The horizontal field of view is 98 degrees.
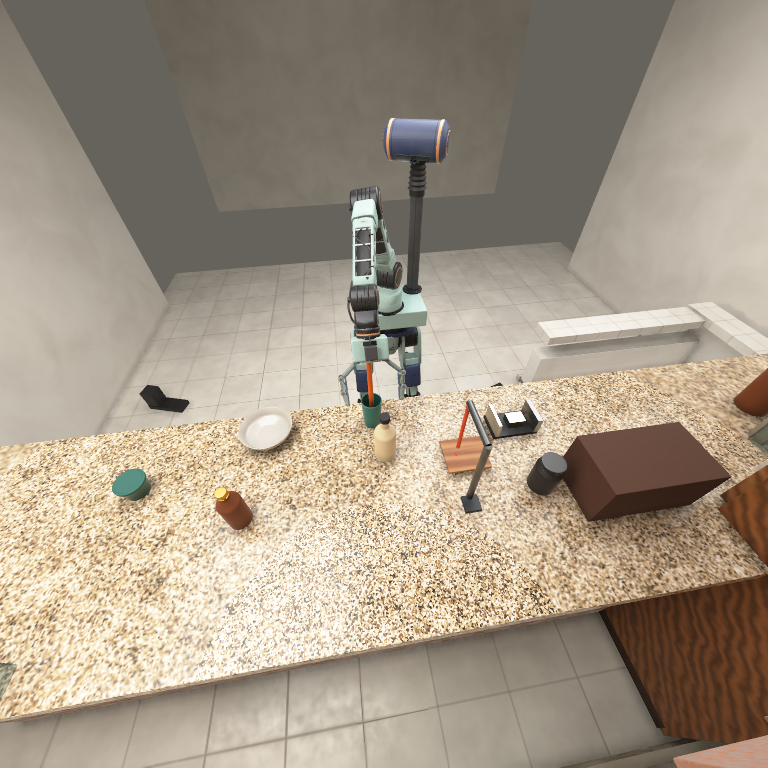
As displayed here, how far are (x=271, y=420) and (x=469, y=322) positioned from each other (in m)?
2.388

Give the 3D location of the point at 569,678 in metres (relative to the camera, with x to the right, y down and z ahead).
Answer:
(0.773, 1.228, 1.383)

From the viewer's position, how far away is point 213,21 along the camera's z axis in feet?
12.778

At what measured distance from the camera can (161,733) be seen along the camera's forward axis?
129.2cm

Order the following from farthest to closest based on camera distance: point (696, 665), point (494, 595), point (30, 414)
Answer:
1. point (30, 414)
2. point (696, 665)
3. point (494, 595)

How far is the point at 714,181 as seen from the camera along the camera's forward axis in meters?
2.253

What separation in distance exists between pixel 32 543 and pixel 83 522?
122 mm

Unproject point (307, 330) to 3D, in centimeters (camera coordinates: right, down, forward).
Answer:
(-71.1, -49.7, 308.4)

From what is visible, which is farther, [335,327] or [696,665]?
[335,327]

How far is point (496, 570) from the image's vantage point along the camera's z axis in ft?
2.825

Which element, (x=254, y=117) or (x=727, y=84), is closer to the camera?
(x=727, y=84)

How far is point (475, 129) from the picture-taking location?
502.5cm

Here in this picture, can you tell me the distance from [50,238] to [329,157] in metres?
4.046

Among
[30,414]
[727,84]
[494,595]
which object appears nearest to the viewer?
[494,595]

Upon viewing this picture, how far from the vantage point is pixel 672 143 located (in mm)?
2496

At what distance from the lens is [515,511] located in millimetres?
968

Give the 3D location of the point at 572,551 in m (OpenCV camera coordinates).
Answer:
(0.506, 0.449, 0.890)

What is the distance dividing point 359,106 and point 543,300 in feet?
12.547

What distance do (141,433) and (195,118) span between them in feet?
17.286

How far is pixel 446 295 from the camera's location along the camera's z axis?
136.48 inches

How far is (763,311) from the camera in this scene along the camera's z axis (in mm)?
2071

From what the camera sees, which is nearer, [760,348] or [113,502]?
[113,502]

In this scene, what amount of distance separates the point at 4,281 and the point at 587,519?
2.897m
